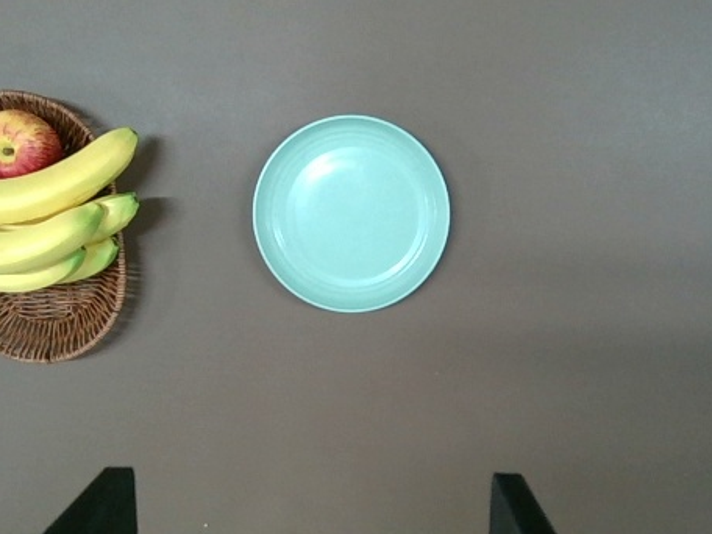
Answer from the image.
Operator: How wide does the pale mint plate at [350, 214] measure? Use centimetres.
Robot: ~20 cm
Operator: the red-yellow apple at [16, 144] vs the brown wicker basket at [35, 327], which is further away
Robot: The brown wicker basket
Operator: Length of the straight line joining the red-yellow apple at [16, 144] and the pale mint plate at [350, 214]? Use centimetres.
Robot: ~33 cm
